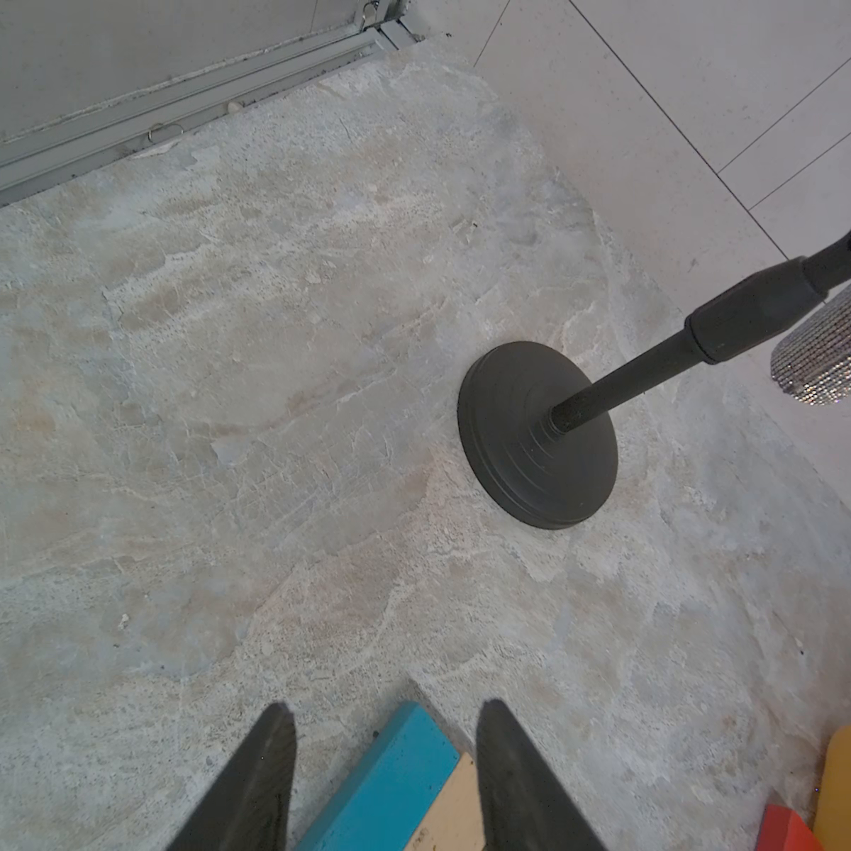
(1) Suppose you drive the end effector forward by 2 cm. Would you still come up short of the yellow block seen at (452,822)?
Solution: Yes.
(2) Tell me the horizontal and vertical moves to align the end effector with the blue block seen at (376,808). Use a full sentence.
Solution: The sideways and vertical offset from the gripper's axis to the blue block seen at (376,808) is 0.5 cm to the left and 11.3 cm down.
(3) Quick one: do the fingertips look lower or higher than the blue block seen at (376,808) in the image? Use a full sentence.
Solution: In the image, the fingertips appear higher than the blue block seen at (376,808).
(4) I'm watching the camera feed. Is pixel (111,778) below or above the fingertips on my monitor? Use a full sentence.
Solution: In the image, pixel (111,778) is below the fingertips.
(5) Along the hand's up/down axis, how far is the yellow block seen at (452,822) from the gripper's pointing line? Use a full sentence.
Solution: To line the gripper up with the yellow block seen at (452,822) in its own frame, it must move 12.8 cm down.
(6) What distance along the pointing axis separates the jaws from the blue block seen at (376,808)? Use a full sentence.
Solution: The approach depth from the fingertips to the blue block seen at (376,808) is about 4.4 cm.
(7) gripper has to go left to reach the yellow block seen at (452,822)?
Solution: No.
